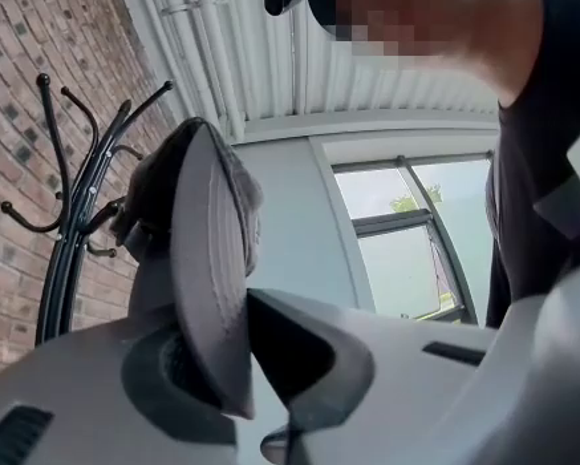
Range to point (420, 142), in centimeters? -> 193.5 cm.
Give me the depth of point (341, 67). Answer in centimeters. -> 137.9 cm.
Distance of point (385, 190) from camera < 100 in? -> Yes.
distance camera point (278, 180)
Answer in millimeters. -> 1542 mm.
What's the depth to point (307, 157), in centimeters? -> 165.4 cm.
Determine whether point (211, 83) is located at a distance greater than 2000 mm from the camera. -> No.
